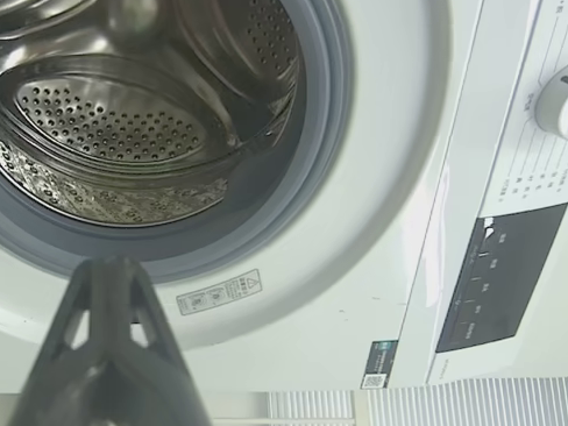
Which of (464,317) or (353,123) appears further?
(464,317)

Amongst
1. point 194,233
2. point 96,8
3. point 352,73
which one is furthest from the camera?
point 96,8

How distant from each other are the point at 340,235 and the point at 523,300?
0.214 metres

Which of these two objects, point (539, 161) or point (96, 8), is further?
point (96, 8)

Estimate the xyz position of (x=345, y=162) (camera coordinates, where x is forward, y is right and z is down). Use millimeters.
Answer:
(505, 46, -41)

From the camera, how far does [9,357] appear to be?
1.755ft

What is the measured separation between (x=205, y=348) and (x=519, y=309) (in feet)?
1.028

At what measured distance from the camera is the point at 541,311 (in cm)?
65.8

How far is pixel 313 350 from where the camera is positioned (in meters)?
0.593

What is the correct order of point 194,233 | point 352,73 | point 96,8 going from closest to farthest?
point 352,73 → point 194,233 → point 96,8

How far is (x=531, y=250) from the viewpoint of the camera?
0.605m

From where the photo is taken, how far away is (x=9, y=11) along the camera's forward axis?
715mm

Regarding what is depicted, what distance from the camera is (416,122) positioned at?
49.6 cm

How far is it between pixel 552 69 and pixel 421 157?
0.112 m

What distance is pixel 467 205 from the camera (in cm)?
54.7

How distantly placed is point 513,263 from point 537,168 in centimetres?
9.8

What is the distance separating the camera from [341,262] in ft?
1.808

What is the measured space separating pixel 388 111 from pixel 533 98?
0.113 metres

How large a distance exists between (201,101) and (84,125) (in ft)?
0.590

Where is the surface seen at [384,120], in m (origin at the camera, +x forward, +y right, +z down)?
(0.493, 0.074, -0.072)

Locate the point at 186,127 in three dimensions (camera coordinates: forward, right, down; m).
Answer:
(0.863, -0.145, -0.129)

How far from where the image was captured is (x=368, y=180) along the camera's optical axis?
516mm
